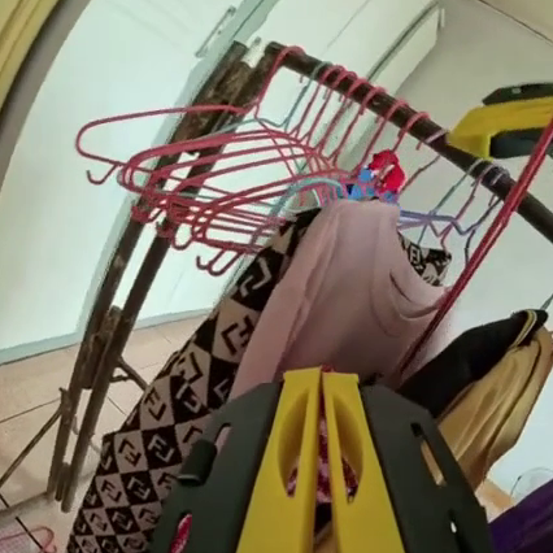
Q: What depth does the camera see the spot at <203, 95> at in centimeters?
A: 86.0
Q: Q: distance between the spot at <68, 120> and the spot at <434, 521> in centimeters?
A: 182.1
Q: Between the spot at <256, 279> and the spot at <18, 199>, what's closest to the camera?
A: spot at <256, 279>
Q: How far away from the viewer does the spot at <98, 103> sit in centimeters?
A: 150.1
Q: What's the depth of the spot at <68, 120> in this frame in centimeters?
A: 142.9
